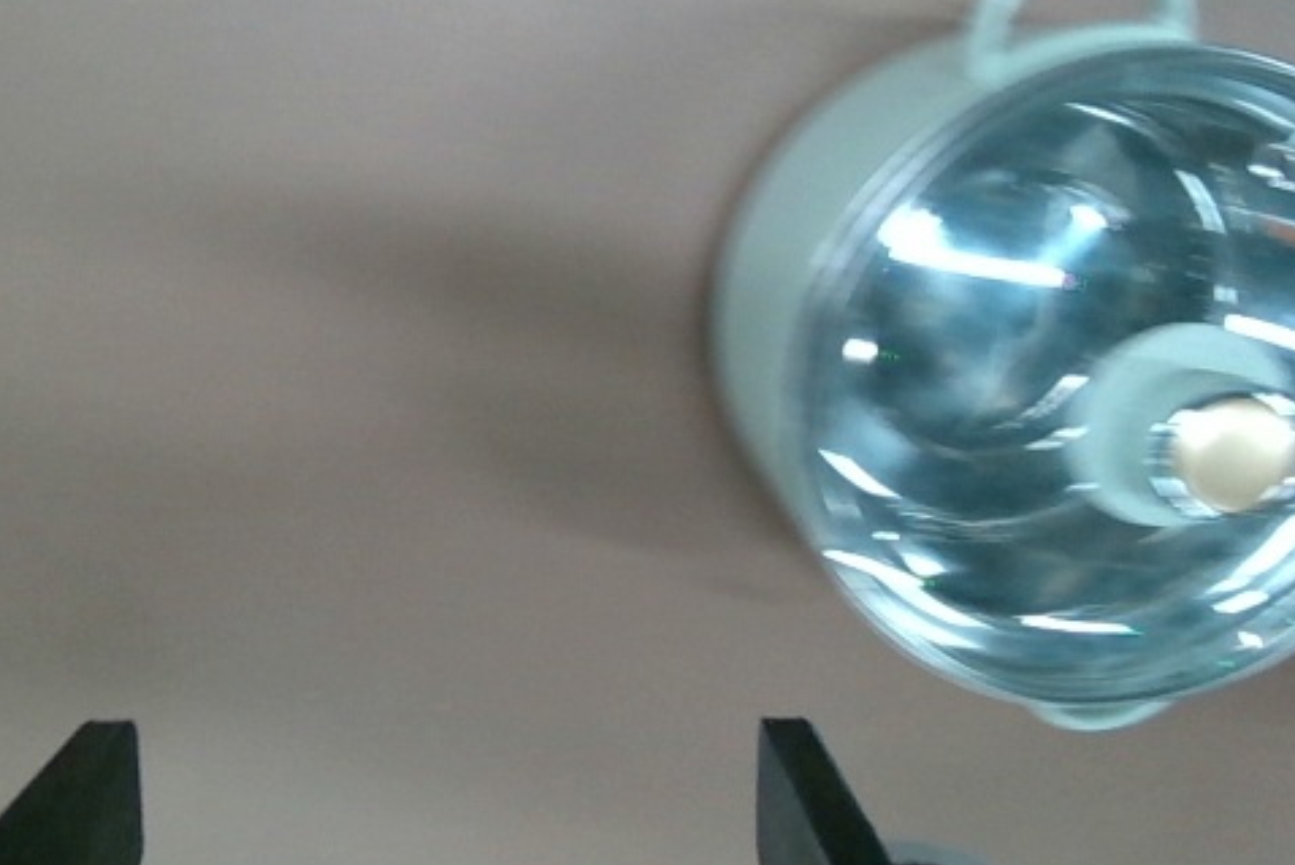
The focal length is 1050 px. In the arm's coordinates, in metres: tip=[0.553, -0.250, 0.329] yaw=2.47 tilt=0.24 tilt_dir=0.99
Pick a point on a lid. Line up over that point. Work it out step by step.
Lid: at (1085, 237)
Where the gripper would land: (477, 245)
Gap right in the picture ≈ 0.234 m
Gap up in the picture ≈ 0.017 m
Picture right, in the arm's axes = (cos(yaw), sin(yaw)) = (cos(2.47), sin(2.47)) = (-0.783, 0.622)
Picture up, in the arm's axes = (-sin(yaw), cos(yaw)) = (-0.622, -0.783)
Move = gap right * picture right + gap up * picture up = 0.234 * (-0.783, 0.622) + 0.017 * (-0.622, -0.783) = (-0.194, 0.132) m
Target = tip + move = (0.553, -0.250) + (-0.194, 0.132) = (0.359, -0.118) m
Length of the move = sqrt((-0.194)^2 + 0.132^2) = 0.235 m
Lined up already (within 0.02 m)? 0.235 >= 0.02, so no
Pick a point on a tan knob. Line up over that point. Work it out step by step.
Tan knob: at (1242, 448)
Where the gripper would land: (477, 245)
Gap right in the picture ≈ 0.227 m
Gap up in the picture ≈ -0.020 m
Picture right, in the arm's axes = (cos(yaw), sin(yaw)) = (cos(2.47), sin(2.47)) = (-0.783, 0.622)
Picture up, in the arm's axes = (-sin(yaw), cos(yaw)) = (-0.622, -0.783)
Move = gap right * picture right + gap up * picture up = 0.227 * (-0.783, 0.622) + (-0.020) * (-0.622, -0.783) = (-0.165, 0.157) m
Target = tip + move = (0.553, -0.250) + (-0.165, 0.157) = (0.388, -0.093) m
Length of the move = sqrt((-0.165)^2 + 0.157^2) = 0.228 m
Lined up already (within 0.02 m)? 0.228 >= 0.02, so no
